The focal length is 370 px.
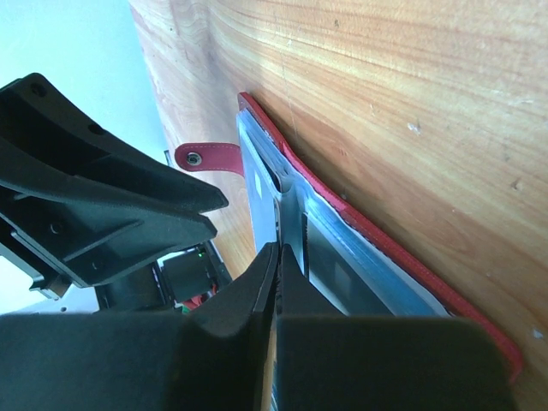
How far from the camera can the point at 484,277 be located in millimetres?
78

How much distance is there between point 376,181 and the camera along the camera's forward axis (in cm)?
10.5

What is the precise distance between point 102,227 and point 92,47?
1.661 feet

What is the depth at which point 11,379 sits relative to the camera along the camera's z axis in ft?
0.10

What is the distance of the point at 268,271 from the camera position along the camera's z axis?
10.9 centimetres

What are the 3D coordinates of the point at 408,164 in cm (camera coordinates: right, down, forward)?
(3.4, -1.0, 9.0)

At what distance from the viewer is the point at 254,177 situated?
0.17 meters

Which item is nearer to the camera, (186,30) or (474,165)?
(474,165)

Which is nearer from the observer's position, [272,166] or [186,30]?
[272,166]

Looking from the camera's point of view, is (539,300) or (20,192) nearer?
(539,300)

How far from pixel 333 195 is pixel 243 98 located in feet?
0.29

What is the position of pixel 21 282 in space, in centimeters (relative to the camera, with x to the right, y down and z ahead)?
(-47.7, 14.6, 71.9)

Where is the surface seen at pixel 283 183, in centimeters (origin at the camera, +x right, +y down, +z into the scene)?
(0.4, -0.8, 13.5)

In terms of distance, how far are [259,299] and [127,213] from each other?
4.80 inches

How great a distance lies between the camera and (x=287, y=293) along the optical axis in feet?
0.30

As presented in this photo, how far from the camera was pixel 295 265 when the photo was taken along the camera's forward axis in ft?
0.38

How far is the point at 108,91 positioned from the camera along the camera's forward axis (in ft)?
2.06

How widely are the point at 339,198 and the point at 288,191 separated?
26 mm

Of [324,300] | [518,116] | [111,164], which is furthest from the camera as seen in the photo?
[111,164]

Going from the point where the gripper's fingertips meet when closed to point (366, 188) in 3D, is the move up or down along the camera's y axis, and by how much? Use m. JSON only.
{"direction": "up", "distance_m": 0.024}

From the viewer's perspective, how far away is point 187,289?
19.32 inches

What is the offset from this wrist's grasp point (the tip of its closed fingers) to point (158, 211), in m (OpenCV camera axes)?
(-0.059, -0.016, 0.036)

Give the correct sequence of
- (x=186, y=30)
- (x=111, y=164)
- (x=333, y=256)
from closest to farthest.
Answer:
(x=333, y=256)
(x=111, y=164)
(x=186, y=30)

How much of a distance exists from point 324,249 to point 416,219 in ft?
0.13

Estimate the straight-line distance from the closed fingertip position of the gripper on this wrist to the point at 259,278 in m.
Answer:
0.05

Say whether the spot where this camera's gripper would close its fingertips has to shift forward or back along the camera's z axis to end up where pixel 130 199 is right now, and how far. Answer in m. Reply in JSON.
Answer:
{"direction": "forward", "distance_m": 0.036}

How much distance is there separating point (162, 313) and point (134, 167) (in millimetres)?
182
